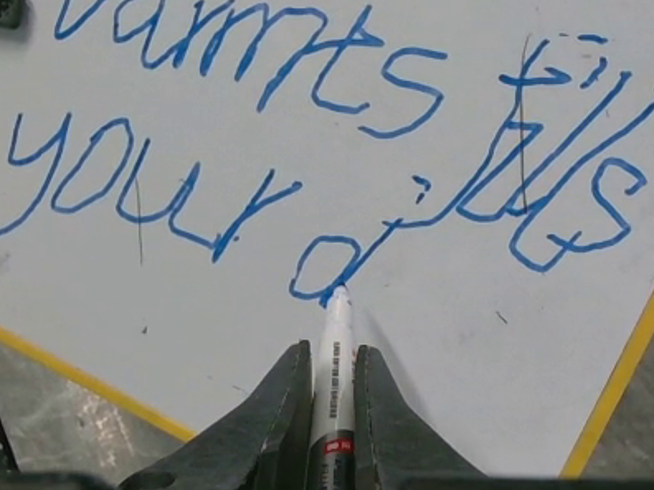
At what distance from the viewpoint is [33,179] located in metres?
0.259

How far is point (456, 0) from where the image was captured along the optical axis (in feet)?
0.686

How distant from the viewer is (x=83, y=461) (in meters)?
0.402

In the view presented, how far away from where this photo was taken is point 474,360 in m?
0.209

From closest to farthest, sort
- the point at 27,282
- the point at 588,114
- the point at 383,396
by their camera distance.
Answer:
the point at 383,396, the point at 588,114, the point at 27,282

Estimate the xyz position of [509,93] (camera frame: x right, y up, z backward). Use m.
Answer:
(0.058, 0.048, -0.205)

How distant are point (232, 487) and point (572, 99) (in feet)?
0.560

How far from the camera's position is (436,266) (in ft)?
0.700

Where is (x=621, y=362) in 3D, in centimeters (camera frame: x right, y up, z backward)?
(9.2, -3.7, -19.6)

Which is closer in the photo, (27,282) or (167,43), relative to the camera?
(167,43)

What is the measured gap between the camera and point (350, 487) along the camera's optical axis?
0.104 meters

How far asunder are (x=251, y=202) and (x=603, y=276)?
0.120m

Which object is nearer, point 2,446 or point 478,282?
point 478,282

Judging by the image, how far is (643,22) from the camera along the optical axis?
193 mm

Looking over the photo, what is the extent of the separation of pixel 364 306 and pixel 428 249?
2.9 centimetres

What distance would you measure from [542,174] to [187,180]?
0.407 ft

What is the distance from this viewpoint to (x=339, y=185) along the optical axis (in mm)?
223

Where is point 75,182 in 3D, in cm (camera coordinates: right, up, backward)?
(-9.6, 2.4, -25.3)

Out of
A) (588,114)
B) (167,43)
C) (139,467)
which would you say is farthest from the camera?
(139,467)

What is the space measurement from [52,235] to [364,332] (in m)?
0.129

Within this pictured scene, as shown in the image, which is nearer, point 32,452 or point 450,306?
point 450,306

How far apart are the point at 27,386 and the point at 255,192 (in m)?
0.273

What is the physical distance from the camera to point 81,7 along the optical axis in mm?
249
